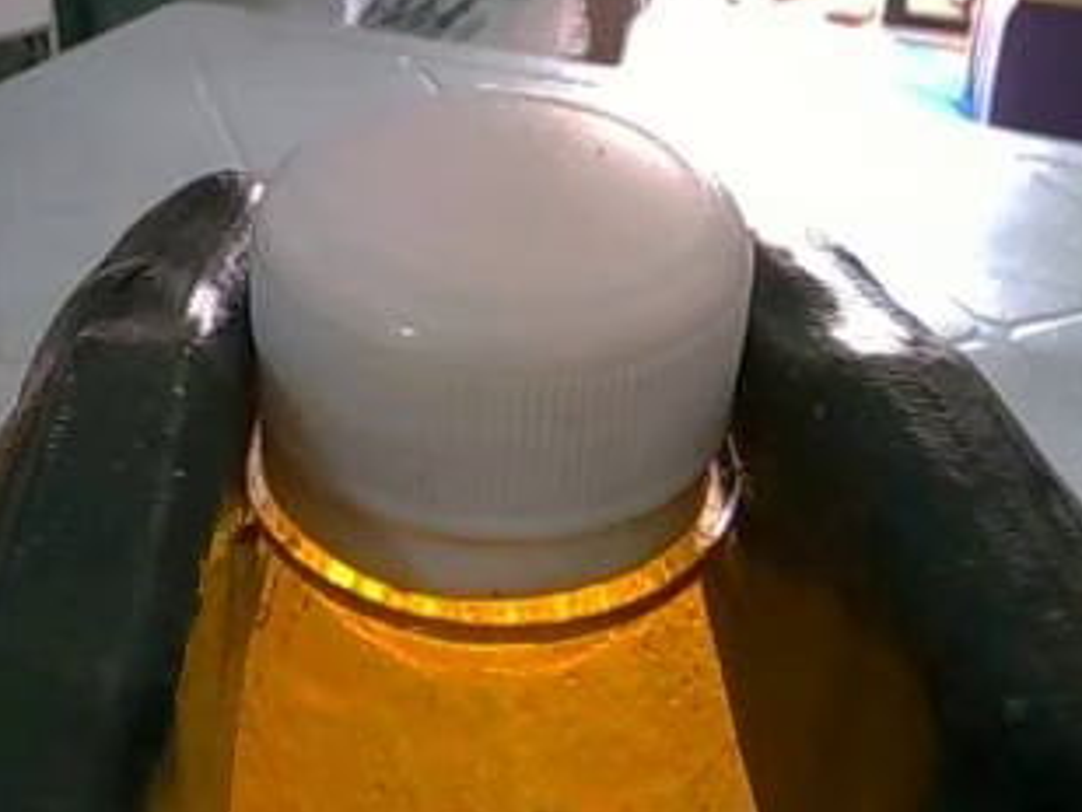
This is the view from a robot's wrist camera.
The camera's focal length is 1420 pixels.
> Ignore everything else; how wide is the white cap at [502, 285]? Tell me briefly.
Best guess: 2.6 cm.
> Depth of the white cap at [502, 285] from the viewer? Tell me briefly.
I'd estimate 7.3 cm.
